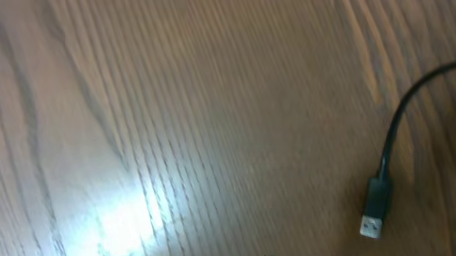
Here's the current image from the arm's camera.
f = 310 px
### Grasp planning: width of the plug? Measure in meters. Leave out the unit.
0.016

### how big is the plug lengthwise
Measure in meters. Leave out the unit.
0.040

